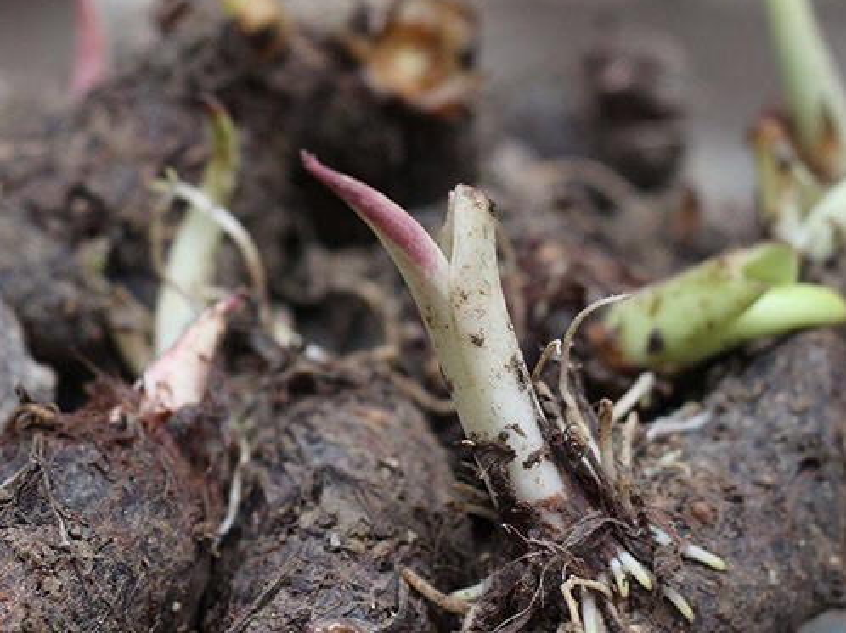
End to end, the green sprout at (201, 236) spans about 2 in.
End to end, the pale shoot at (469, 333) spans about 3 in.
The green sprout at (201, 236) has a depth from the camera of 17 in.
